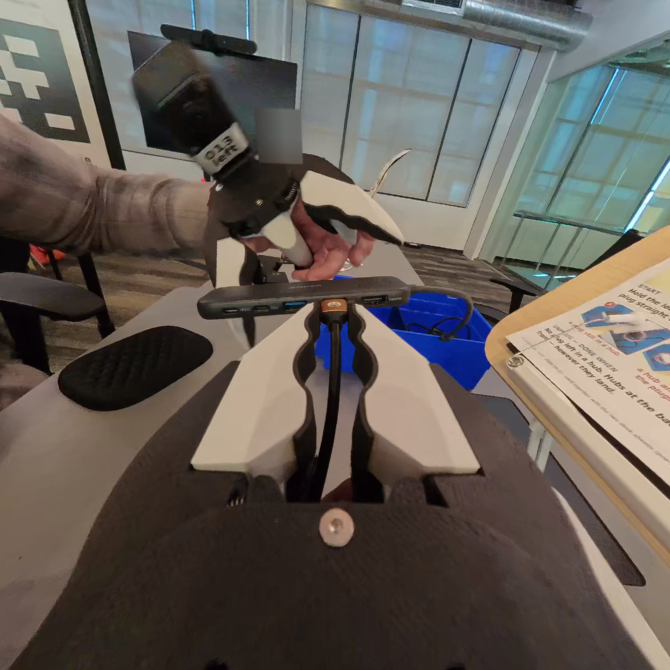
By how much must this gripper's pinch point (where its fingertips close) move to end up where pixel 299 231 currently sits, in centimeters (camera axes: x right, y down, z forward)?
(-3.3, -7.9, 10.2)

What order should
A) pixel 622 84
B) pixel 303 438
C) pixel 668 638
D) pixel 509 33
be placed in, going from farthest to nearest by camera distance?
pixel 622 84 > pixel 509 33 > pixel 668 638 > pixel 303 438

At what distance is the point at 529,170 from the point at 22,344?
572.0 centimetres

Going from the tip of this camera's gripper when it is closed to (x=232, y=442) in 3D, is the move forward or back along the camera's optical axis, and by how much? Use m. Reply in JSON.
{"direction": "back", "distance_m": 0.084}

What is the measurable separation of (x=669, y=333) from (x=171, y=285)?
106.42 inches

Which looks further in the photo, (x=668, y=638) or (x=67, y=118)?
(x=67, y=118)

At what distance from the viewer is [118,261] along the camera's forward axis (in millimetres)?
2605

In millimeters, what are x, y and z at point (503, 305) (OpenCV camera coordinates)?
(1848, -320, 3092)

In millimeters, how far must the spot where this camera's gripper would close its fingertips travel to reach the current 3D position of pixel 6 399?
485

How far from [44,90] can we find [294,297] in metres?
0.693

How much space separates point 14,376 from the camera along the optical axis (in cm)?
40.4

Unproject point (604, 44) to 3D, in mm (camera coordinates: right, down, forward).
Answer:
(2849, -3074, 2971)

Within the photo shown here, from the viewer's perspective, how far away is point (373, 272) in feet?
3.897

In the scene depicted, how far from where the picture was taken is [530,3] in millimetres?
3101

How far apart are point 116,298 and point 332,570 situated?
2.552 m

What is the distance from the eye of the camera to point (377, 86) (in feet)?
13.399

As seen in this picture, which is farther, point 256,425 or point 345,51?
point 345,51

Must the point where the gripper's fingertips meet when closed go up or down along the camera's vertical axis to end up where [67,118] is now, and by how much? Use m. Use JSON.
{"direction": "up", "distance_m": 0.372}

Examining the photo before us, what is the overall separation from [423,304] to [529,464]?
1.897 feet

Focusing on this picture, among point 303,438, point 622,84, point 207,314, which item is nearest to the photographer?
point 303,438

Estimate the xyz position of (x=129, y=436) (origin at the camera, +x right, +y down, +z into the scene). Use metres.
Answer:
(-0.235, 0.116, 0.322)

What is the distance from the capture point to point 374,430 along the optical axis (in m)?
0.072

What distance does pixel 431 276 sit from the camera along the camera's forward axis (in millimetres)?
3626

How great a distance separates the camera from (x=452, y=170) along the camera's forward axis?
458.3cm

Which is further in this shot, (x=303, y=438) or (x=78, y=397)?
(x=78, y=397)

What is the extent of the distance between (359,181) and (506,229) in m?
2.530

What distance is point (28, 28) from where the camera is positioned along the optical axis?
43.8cm
